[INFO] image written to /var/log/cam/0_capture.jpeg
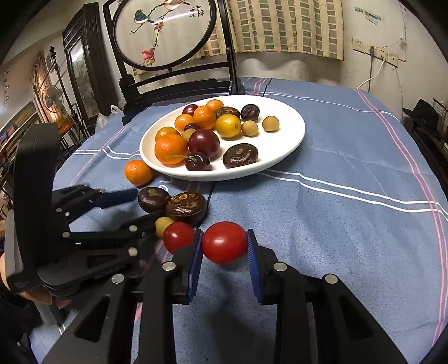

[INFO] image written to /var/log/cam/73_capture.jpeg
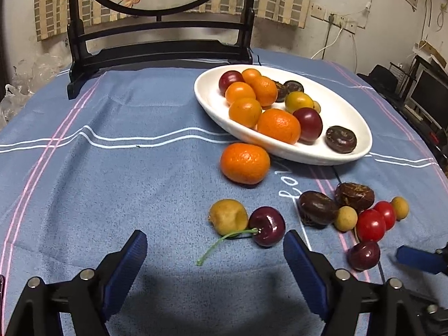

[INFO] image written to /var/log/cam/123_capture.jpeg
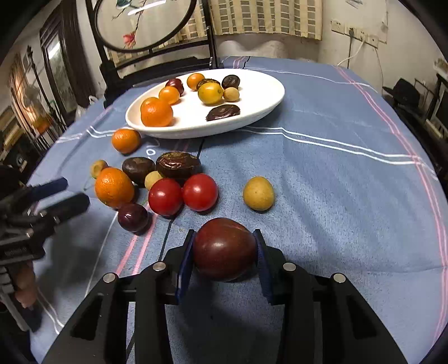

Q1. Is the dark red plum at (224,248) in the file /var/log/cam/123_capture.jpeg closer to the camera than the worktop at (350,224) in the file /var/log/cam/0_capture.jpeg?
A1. yes

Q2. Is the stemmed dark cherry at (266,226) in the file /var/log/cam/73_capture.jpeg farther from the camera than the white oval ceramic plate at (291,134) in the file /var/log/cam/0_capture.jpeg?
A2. no

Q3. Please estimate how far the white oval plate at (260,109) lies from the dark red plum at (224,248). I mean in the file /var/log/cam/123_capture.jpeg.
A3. 149 mm

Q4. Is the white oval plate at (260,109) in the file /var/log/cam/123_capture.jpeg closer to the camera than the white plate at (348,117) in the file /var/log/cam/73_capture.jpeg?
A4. yes

